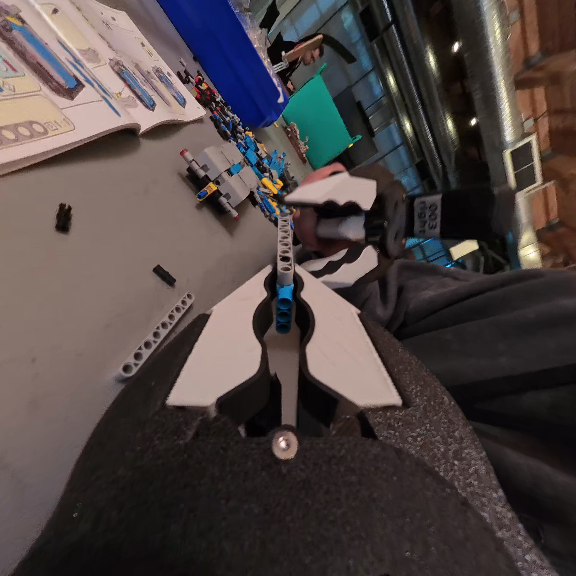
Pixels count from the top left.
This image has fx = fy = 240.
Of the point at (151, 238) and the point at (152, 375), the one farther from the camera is the point at (151, 238).
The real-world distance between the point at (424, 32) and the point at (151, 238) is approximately 5.784 metres.
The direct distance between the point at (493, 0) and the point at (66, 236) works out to 4.178 metres.
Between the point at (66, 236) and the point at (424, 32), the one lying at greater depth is the point at (424, 32).
